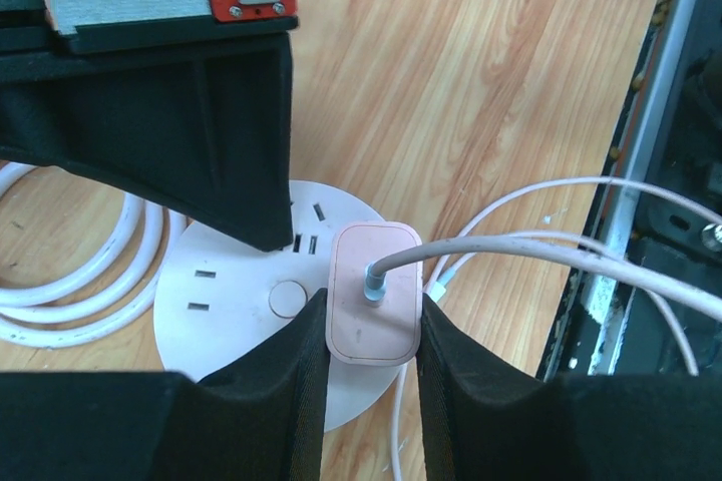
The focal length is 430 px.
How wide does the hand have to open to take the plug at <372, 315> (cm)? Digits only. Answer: 2.7
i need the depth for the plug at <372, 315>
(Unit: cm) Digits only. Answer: 12.3
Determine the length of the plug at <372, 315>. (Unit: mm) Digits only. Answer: 41
